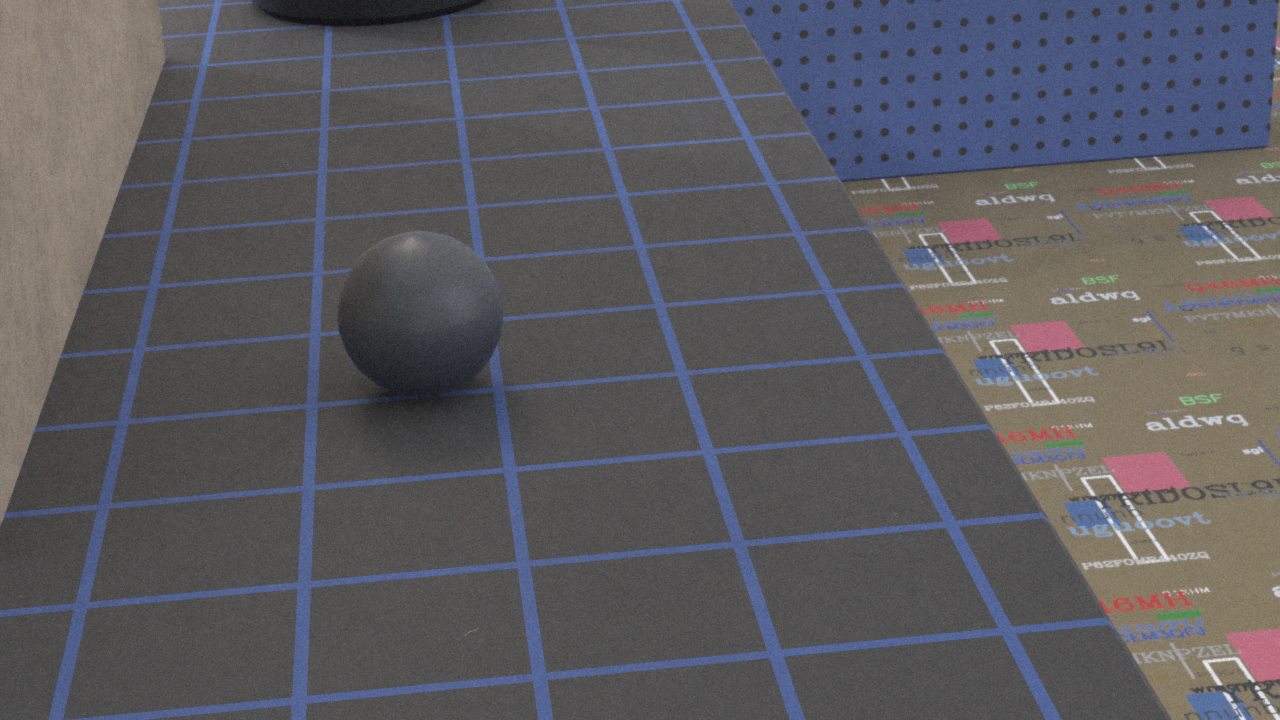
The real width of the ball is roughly 3.9 cm.
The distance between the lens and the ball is 52.7 cm.
